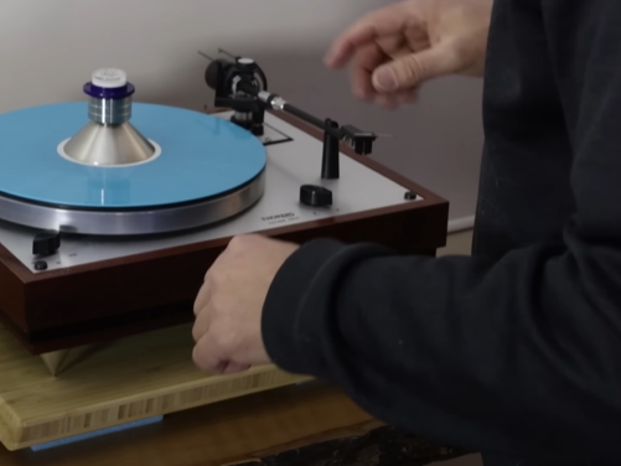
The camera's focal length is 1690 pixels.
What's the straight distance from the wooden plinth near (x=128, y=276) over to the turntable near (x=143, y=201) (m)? Best guess: 0.074 m.
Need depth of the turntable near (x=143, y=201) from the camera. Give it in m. The turntable near (x=143, y=201) sits about 1.534 m away.
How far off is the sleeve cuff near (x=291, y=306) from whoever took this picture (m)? It's about 1.256 m away.
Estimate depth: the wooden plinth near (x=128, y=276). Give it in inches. Approximately 59.2 in.
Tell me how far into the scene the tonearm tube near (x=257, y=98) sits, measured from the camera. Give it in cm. 178.9 cm.
